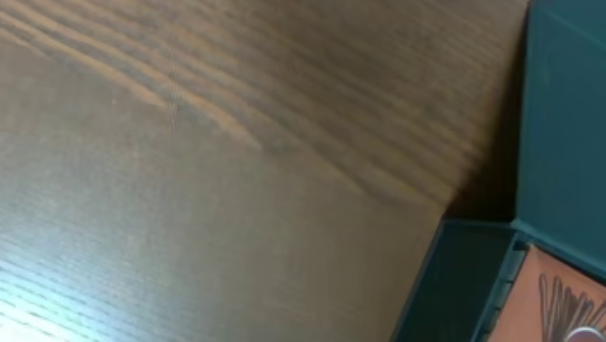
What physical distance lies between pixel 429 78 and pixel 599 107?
4.53 inches

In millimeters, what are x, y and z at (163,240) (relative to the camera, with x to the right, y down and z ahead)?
(-87, 44, 344)

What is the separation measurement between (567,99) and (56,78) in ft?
1.053

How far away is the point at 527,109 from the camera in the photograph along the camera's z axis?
1.167ft

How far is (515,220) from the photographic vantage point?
311mm

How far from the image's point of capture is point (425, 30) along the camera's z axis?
39.1cm

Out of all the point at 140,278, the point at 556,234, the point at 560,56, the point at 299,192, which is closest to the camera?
the point at 556,234

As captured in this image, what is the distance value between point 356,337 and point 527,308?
0.114m

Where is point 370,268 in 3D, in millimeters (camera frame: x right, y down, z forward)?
(45, 66, 376)

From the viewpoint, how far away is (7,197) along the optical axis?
0.323m

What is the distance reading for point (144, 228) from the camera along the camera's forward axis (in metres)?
0.341

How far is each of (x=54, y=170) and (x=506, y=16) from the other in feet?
1.043

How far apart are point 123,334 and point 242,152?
0.135 metres

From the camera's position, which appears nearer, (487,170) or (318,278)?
(318,278)

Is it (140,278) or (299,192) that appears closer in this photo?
(140,278)

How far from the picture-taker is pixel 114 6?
0.342 m

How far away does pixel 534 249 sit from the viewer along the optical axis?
31.5cm

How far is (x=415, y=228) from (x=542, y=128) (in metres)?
0.101

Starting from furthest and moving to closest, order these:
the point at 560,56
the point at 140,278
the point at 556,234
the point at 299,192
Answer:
the point at 560,56, the point at 299,192, the point at 140,278, the point at 556,234

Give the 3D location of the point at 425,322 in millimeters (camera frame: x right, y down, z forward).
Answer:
(78, 96, 352)

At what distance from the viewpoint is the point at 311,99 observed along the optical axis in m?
0.370

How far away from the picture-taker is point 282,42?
36.6cm
